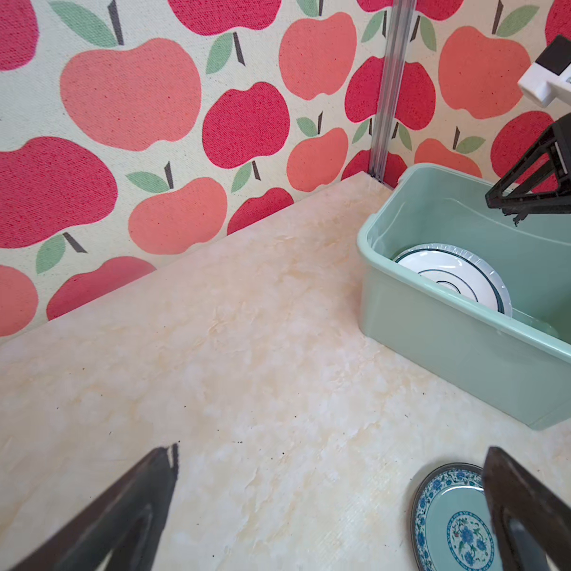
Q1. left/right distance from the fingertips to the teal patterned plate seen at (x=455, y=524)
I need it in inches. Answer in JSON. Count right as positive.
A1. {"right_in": 6.0}

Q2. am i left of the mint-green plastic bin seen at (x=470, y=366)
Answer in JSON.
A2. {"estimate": true}

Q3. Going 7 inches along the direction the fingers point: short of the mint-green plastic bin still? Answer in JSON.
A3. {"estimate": true}

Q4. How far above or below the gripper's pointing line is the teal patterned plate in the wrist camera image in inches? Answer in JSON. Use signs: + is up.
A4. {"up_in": -12.9}

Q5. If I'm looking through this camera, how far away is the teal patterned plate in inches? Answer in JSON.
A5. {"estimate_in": 15.0}

